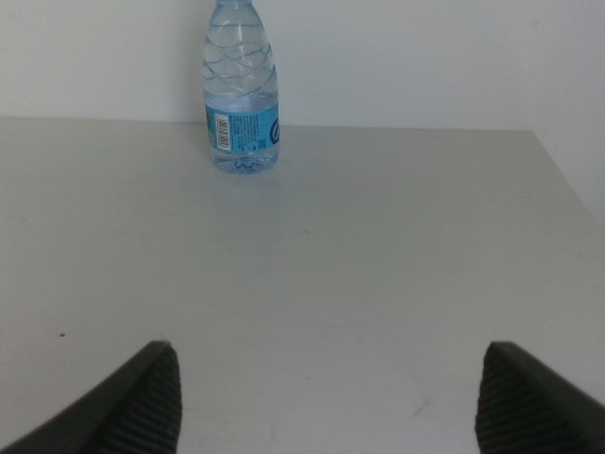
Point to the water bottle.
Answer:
(242,88)

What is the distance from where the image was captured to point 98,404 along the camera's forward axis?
0.291 feet

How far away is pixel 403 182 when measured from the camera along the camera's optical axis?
0.533m

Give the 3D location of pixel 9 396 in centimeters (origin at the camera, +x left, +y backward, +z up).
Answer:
(15.6, -30.1, -9.0)

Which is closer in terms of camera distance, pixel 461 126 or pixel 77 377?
pixel 77 377

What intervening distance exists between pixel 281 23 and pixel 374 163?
17.2 centimetres

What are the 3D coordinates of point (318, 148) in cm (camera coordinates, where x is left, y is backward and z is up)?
(-1.7, -60.3, 8.3)

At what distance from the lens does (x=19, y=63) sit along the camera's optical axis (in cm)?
61.8

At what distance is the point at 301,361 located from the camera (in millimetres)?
327

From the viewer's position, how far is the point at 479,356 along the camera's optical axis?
33.2 cm

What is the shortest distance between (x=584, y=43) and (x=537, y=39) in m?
0.046

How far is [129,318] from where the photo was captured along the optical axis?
14.11 inches

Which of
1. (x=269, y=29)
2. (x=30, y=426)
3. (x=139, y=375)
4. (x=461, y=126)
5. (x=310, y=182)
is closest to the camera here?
(x=139, y=375)

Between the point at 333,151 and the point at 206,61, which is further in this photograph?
the point at 333,151

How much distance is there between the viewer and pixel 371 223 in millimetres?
466

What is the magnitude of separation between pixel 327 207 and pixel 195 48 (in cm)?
24.4

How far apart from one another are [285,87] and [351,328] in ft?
1.140

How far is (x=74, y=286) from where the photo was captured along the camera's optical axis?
1.271 ft
